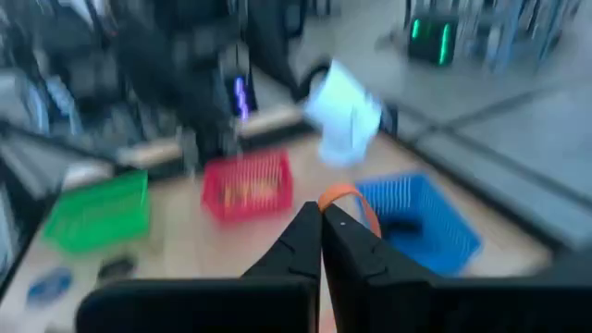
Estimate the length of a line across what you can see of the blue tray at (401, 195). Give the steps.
Physical size: about 16.0 cm
Edges: (381, 178), (460, 271)
Apparent size = sqrt((460 - 381)^2 + (271 - 178)^2) = 122 px
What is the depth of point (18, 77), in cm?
167.2
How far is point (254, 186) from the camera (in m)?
0.56
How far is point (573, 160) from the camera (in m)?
1.76
